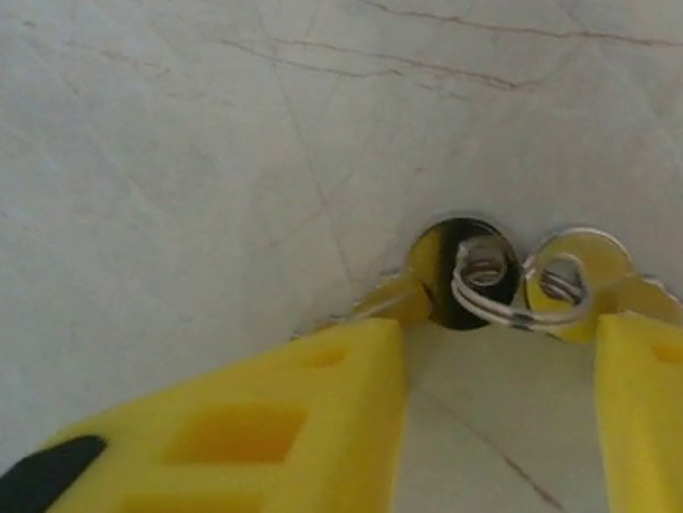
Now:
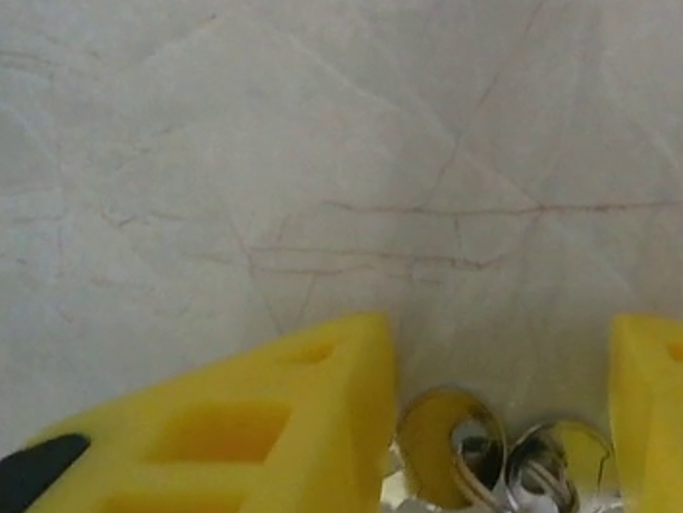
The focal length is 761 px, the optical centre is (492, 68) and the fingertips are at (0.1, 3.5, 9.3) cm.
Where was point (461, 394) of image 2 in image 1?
[482, 216]
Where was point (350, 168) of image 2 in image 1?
out of view
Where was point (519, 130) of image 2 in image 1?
out of view
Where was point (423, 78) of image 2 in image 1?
out of view
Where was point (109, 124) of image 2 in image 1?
out of view
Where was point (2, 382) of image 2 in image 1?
[1, 147]
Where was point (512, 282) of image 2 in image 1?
[545, 107]
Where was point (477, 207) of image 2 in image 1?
[518, 25]
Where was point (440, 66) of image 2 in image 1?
out of view
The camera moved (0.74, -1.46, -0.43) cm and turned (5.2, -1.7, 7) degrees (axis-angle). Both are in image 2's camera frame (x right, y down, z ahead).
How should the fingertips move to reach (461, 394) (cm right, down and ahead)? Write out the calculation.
Same point in image 1: (482, 216)
Lens distortion: small
Corrected for the turn = (482, 216) rotated by (-5.2, 1.7, -7) degrees = (527, 288)
Parallax in y = 288 - 394 = -106 px
Pixels from centre = 288 - 68 = 220 px
Depth = (focal length × move down - pixels from centre × move ahead) / parallax = (761 × (-1.46) - 220 × (-0.43)) / (-106) = (-1111.06 - (-94.6)) / (-106) = -1016.46 / (-106) = 9.6 cm
Right of the camera = (x - centre x) × depth / focal length = (461 - 492) × 9.6 / 761 = -0.4 cm
Down from the camera = (y - centre y) × depth / focal length = (394 - 68) × 9.6 / 761 = 4.1 cm
From the fingertips = (right, down, depth) - fingertips = (-0.4, 4.1, 9.6) - (0.1, 3.5, 9.3) = (-0.5, 0.6, 0.3) cm
Would closing now pinch that exact spot? yes
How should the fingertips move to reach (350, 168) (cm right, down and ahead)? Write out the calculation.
Same point in image 1: out of view, so can't triangulate
Estimated depth ≈ 9.3 cm
Right of the camera = (x - centre x) × depth / focal length = (350 - 492) × 9.3 / 761 = -1.7 cm
Down from the camera = (y - centre y) × depth / focal length = (168 - 68) × 9.3 / 761 = 1.2 cm
From the fingertips = (right, down, depth) - fingertips = (-1.7, 1.2, 9.3) - (0.1, 3.5, 9.3) = (-1.8, -2.3, 0.0) cm
Would closing now pinch that exact spot? no
